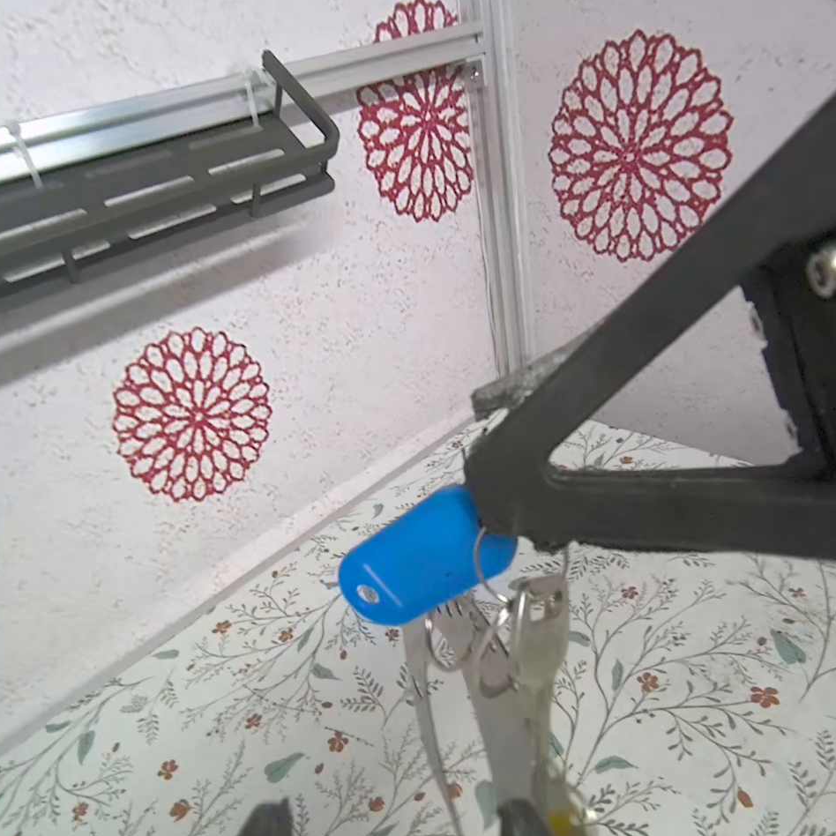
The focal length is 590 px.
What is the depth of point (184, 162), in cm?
48.9
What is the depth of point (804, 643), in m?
0.447
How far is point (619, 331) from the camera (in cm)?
9.8
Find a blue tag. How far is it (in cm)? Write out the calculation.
Pixel: (409, 571)
Endpoints: (401, 515), (448, 601)
Apparent size = sqrt((448 - 401)^2 + (601 - 515)^2) = 98 px
Physical size: about 2.0 cm
Depth = focal length * physical size / apparent size = 590 * 2.0 / 98 = 12.0 cm
